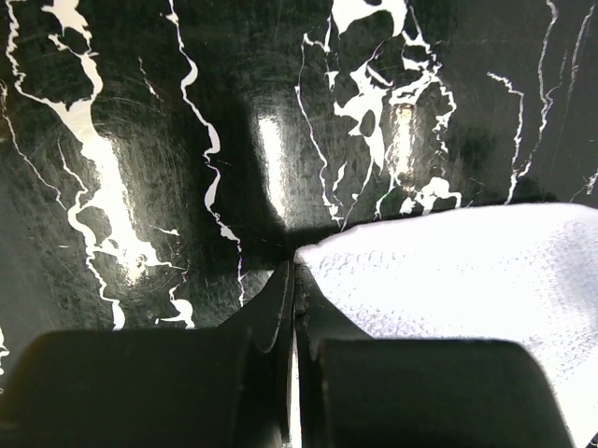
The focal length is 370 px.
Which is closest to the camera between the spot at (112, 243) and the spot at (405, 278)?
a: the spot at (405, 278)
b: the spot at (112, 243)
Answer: b
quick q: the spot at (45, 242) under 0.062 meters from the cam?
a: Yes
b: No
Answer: b
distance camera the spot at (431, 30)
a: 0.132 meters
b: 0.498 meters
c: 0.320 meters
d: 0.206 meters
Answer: a
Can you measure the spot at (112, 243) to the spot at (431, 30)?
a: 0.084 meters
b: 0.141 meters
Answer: b
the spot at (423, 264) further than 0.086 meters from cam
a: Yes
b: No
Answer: a
